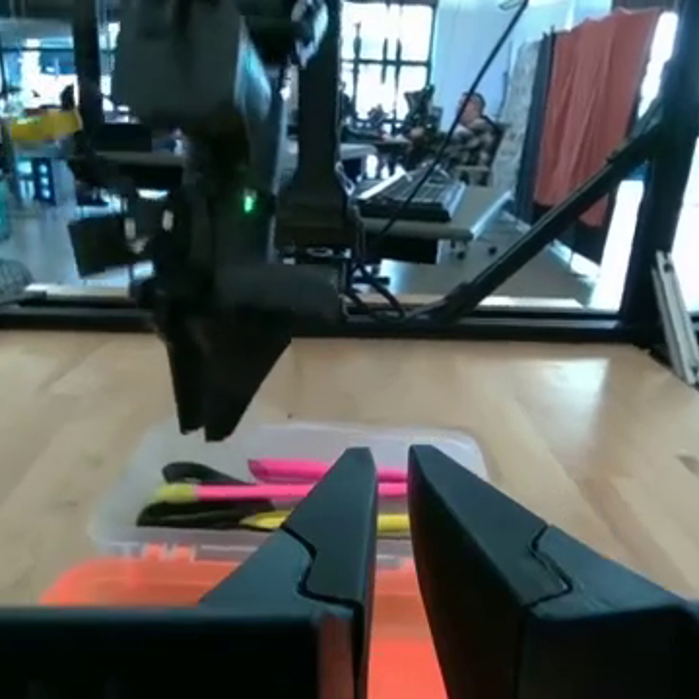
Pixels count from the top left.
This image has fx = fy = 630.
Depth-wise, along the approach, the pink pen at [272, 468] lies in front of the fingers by 11 inches.
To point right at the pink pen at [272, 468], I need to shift 2 inches left and 6 inches down.
